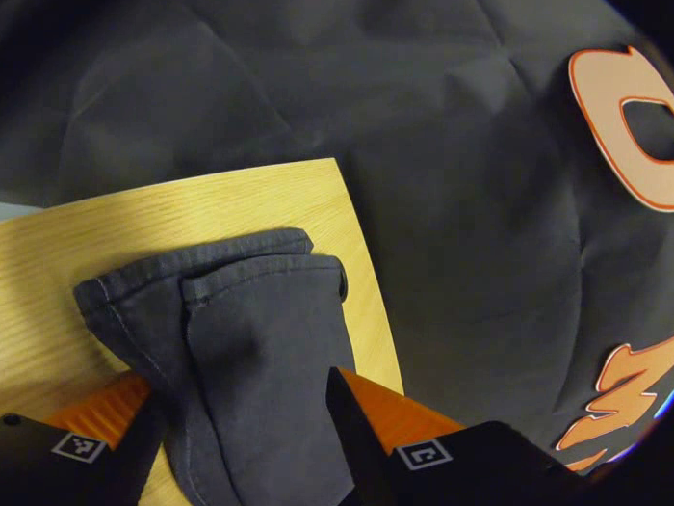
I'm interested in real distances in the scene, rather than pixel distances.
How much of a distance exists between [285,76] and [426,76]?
8.55 inches

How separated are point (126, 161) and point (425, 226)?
519 mm

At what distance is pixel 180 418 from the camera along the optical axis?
115 mm

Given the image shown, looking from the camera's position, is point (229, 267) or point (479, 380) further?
point (479, 380)

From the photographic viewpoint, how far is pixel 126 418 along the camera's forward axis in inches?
3.01

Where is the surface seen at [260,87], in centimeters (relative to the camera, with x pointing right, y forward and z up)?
(-10.2, 39.9, 28.9)

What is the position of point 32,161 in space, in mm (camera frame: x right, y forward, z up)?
(-589, 358, 213)

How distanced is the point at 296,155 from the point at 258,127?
0.270ft

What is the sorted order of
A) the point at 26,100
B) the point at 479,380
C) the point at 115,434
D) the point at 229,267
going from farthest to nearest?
the point at 479,380
the point at 26,100
the point at 229,267
the point at 115,434

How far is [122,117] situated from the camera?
0.365m

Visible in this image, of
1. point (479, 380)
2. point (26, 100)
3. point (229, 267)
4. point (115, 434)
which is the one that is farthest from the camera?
point (479, 380)

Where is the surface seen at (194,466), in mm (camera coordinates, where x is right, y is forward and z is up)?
(-64, 113, -132)

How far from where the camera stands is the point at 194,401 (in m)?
0.128

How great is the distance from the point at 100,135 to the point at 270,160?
0.309 meters

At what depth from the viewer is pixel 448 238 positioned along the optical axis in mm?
466

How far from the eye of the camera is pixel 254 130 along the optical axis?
0.449 m

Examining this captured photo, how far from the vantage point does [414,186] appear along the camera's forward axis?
46.3 centimetres

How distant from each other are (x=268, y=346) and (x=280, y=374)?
27mm

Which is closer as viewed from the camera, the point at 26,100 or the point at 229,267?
the point at 229,267

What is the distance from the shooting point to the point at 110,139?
15.11 inches

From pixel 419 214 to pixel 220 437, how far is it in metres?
0.429

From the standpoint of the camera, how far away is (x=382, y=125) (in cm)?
44.6

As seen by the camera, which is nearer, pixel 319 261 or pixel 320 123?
pixel 319 261
